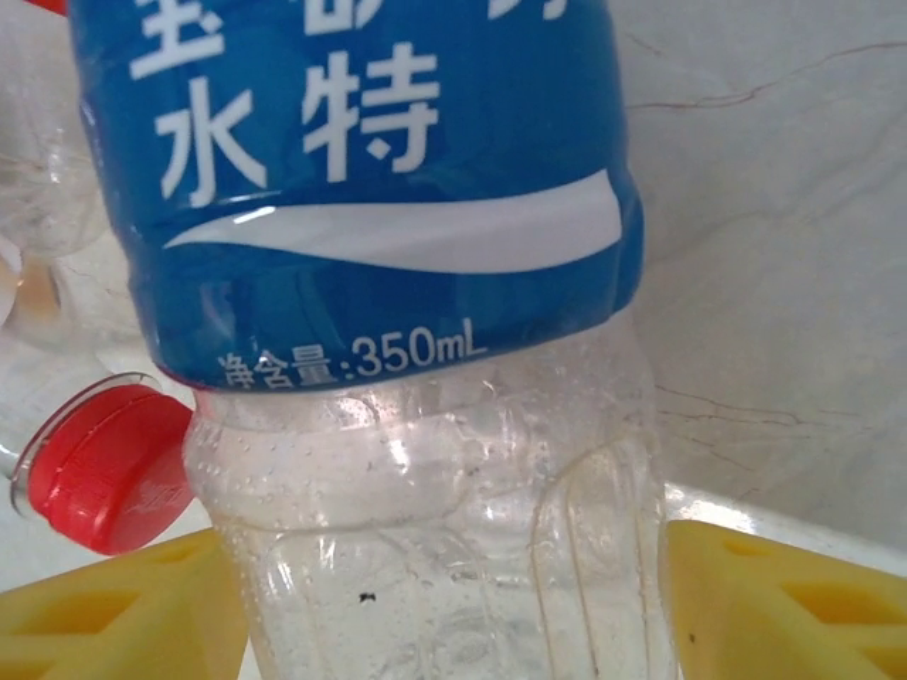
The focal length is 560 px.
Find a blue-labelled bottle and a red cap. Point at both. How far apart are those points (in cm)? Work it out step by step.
Blue-labelled bottle: pixel (376, 213), depth ≈ 5.8 cm
Red cap: pixel (108, 485), depth ≈ 9.5 cm
Gap across the image ≈ 6.4 cm
Depth gap = 9.5 - 5.8 = 3.7 cm
Total distance = √(gap across the image² + depth gap²) = √(6.4² + 3.7²) = 7.4 cm
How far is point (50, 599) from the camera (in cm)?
6.8
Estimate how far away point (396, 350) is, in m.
0.062
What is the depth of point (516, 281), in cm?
6.4
